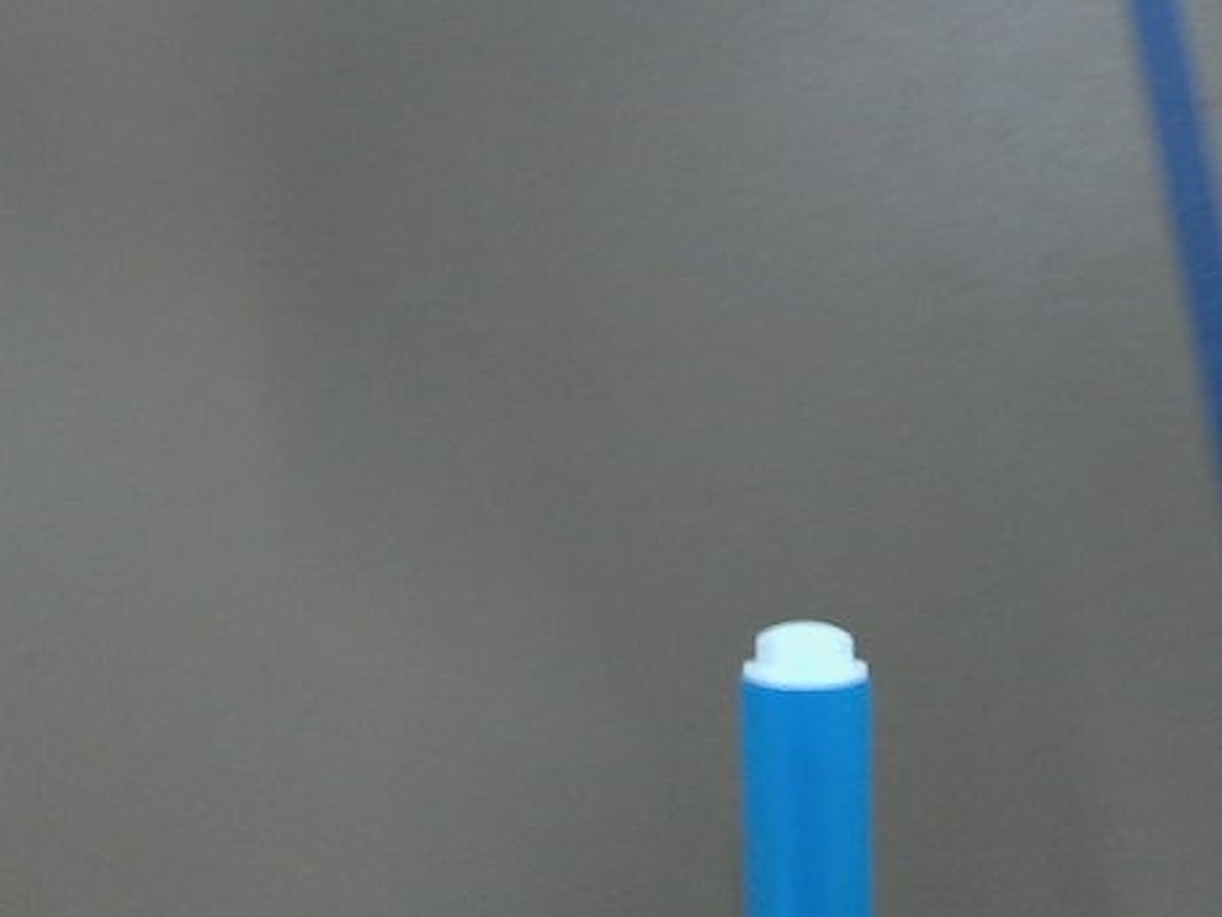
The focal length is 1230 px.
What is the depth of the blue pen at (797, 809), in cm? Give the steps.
Actual span ≈ 1.4 cm
Endpoints: (744, 810), (869, 808)
Span in pixels = √((869 - 744)² + (810 - 808)²) = 125 px
Distance = focal length × actual span / span in pixels = 1230 × 1.4 / 125 = 13.8 cm
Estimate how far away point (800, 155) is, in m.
0.278
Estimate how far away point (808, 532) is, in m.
0.260
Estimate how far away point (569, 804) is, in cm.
25.6
